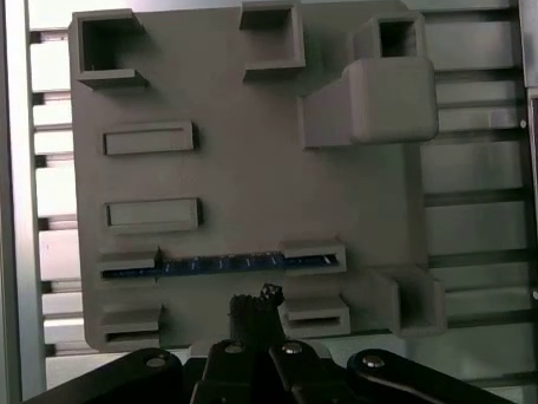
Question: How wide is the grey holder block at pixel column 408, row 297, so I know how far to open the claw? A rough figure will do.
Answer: 0.04 metres

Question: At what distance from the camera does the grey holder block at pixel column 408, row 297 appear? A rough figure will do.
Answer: 0.27 metres

